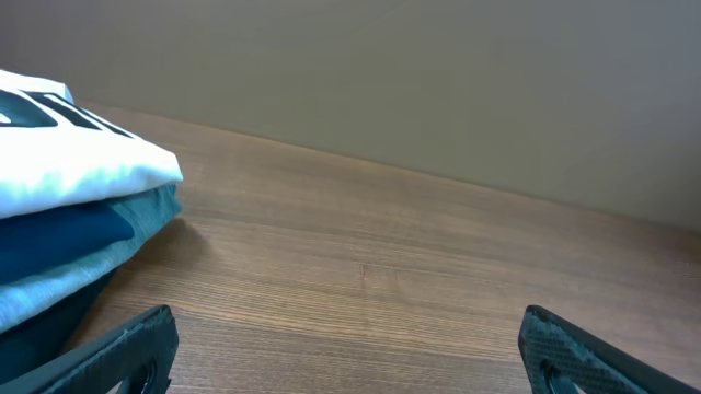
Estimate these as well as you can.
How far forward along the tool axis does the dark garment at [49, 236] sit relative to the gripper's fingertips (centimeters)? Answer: 11.4 cm
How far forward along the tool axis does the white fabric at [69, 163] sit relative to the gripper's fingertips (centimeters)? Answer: 13.9 cm
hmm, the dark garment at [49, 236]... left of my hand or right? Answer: left
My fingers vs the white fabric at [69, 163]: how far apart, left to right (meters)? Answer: 0.179 m left
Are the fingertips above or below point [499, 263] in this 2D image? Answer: below
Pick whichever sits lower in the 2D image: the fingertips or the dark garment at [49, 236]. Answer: the fingertips
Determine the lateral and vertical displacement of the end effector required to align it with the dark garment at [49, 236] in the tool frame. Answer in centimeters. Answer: 18.7 cm left, 4.6 cm down
